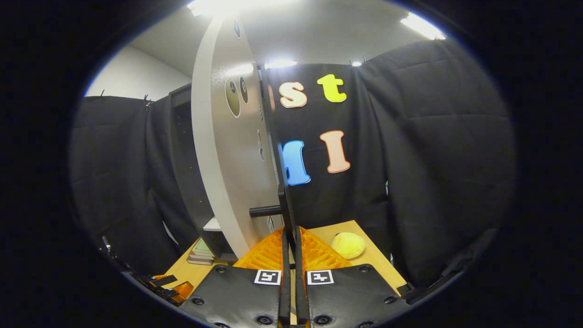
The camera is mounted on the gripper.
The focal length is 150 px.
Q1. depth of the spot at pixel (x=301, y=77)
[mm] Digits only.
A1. 925

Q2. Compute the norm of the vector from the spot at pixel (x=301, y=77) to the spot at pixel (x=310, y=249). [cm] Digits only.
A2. 115.0

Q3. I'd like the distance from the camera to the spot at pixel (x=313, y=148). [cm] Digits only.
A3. 95.8

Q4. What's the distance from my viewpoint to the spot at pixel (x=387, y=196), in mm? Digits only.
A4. 905

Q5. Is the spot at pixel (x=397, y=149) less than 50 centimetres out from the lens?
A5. Nope.

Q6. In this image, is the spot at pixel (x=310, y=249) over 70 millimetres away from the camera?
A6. Yep.

